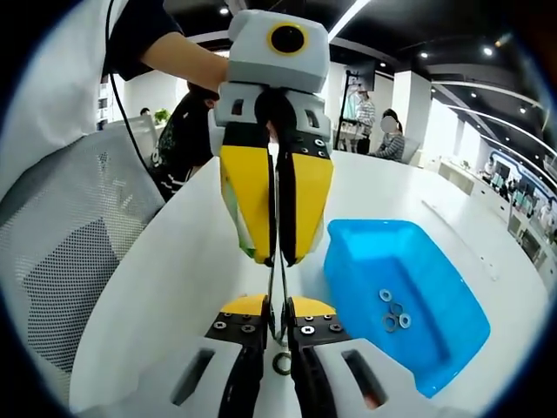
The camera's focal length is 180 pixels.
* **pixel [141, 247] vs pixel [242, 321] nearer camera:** pixel [242, 321]
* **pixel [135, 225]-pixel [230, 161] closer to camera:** pixel [230, 161]
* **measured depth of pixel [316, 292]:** 15.7 cm
